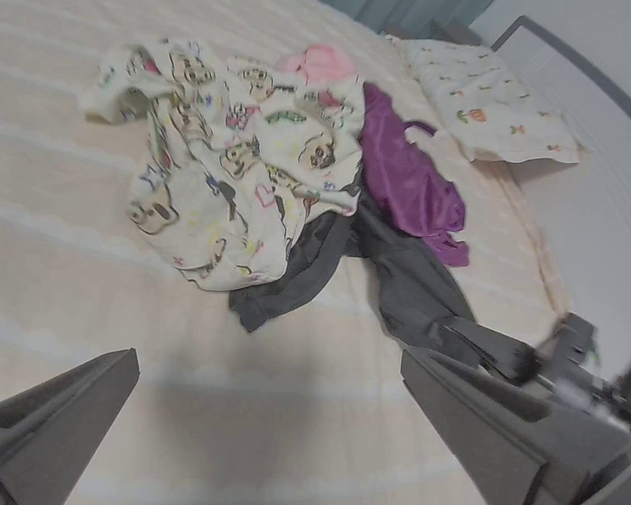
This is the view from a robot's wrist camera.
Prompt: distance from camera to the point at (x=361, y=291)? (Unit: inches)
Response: 12

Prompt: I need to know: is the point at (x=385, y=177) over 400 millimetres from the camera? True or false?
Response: false

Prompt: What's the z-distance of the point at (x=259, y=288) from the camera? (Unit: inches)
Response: 8

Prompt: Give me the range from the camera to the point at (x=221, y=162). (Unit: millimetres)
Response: 217

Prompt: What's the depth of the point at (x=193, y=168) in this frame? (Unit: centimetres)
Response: 19

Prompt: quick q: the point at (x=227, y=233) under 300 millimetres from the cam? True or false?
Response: true

